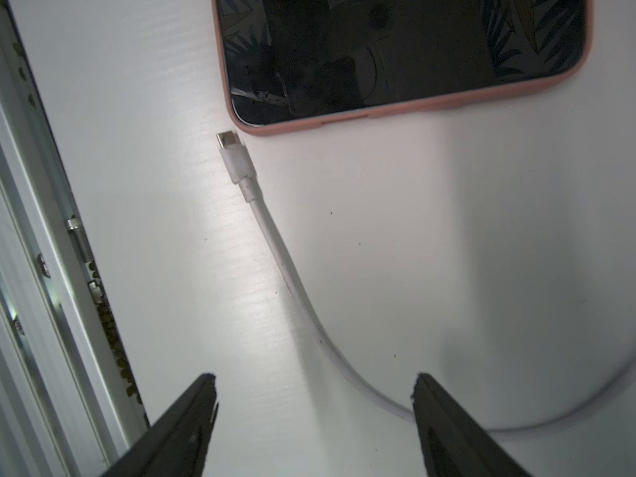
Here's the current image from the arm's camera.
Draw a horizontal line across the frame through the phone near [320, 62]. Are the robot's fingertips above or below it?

The robot's fingertips appear below the phone near [320, 62] in the frame.

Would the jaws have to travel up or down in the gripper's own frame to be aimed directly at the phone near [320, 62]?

It's up in the gripper's frame.

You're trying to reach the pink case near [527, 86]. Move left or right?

It's right for the pink case near [527, 86].

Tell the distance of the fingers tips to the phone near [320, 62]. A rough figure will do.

Around 12 centimetres, I'd say.

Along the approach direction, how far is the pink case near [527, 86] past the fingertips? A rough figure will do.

Around 6 centimetres to go.

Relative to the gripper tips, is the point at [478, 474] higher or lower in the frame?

In the frame, the point at [478, 474] appears lower than the gripper tips.

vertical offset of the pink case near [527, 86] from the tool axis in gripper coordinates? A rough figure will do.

It's 9 centimetres up in the gripper's frame.

